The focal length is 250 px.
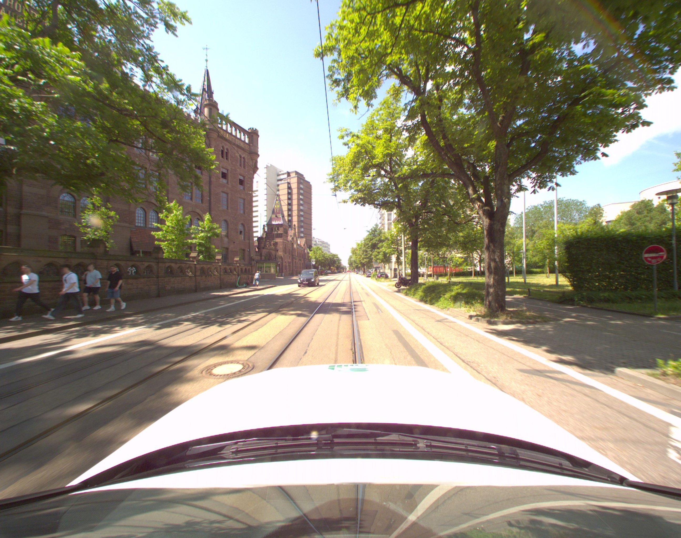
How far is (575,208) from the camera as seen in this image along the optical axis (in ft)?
144

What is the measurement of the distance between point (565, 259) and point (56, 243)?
3439 cm

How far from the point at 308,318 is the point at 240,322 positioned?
6.93 ft

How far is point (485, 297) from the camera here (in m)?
8.84

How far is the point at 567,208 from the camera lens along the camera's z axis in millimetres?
44534

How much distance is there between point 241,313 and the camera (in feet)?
31.5

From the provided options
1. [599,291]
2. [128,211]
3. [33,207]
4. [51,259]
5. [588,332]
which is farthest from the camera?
[128,211]

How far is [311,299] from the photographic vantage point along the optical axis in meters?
14.1

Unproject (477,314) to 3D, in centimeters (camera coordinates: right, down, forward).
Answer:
(445, 154, 854)

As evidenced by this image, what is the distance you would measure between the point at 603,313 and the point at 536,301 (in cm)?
339

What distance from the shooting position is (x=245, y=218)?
126ft

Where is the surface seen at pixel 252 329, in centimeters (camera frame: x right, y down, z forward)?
(-247, 163, 675)

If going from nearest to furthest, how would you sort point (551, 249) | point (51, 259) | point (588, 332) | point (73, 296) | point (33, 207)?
point (588, 332), point (73, 296), point (51, 259), point (551, 249), point (33, 207)

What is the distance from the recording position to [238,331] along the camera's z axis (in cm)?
661

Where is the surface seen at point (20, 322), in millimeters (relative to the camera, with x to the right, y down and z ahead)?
(-9915, 1647, 7790)

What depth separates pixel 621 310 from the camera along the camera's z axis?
862 centimetres

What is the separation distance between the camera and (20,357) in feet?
15.7

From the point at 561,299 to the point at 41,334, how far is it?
17968mm

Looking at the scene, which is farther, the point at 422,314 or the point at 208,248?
the point at 208,248

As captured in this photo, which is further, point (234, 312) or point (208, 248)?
point (208, 248)

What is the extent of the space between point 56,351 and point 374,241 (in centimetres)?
4429

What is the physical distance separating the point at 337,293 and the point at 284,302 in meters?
6.21

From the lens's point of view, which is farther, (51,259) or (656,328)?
(51,259)
